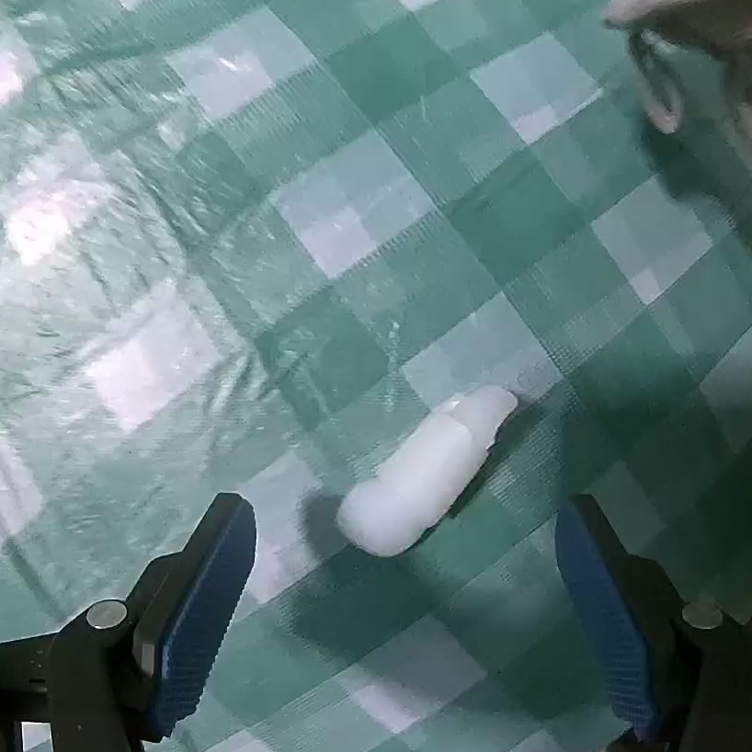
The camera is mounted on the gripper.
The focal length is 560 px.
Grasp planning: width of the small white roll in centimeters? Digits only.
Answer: 2.0
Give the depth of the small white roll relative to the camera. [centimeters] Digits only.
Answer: 13.2
